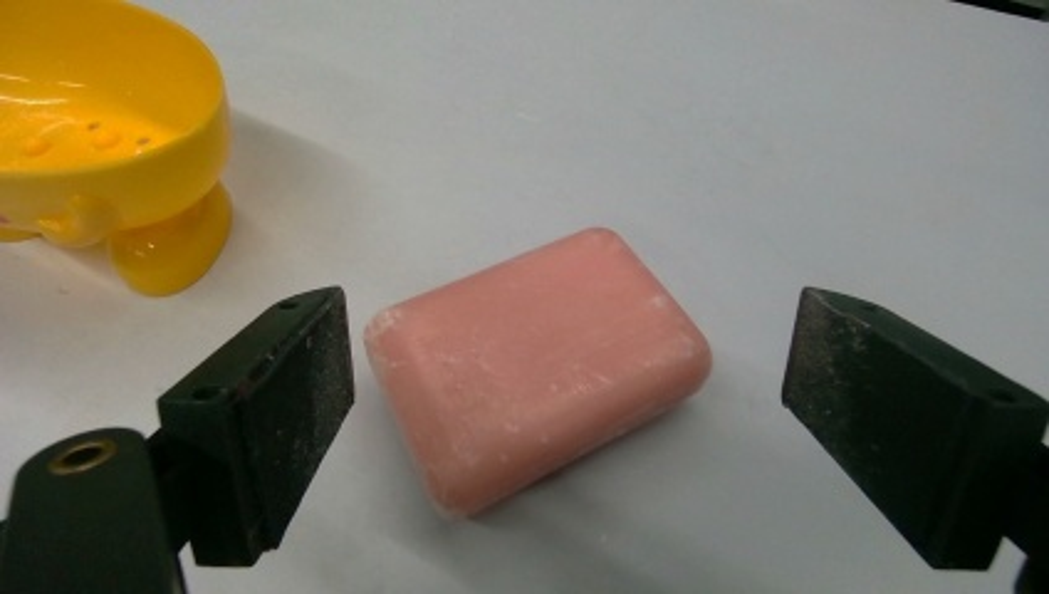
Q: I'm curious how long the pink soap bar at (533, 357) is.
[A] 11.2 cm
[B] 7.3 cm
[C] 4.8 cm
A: B
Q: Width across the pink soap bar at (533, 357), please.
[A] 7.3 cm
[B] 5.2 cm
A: B
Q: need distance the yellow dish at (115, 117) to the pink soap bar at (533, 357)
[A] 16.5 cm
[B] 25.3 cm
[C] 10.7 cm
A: A
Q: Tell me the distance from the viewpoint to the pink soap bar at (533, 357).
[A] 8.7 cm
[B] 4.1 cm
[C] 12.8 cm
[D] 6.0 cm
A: C
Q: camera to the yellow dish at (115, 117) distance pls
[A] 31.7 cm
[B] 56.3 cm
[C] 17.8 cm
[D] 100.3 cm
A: C
